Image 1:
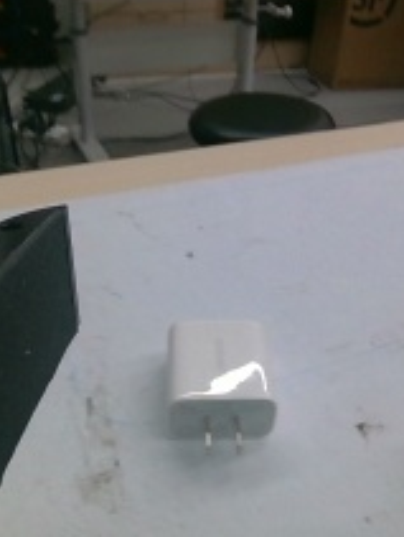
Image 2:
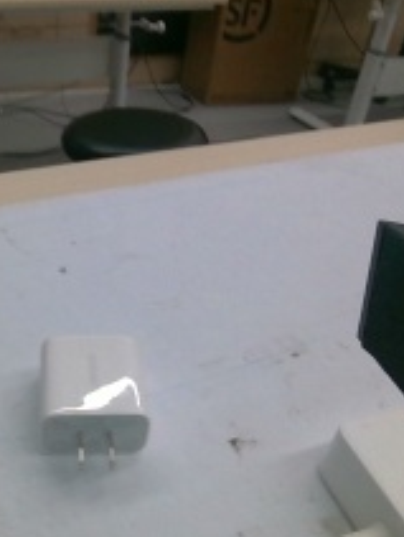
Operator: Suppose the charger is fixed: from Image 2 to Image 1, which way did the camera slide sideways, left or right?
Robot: Left
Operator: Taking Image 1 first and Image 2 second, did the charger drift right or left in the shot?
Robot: Left
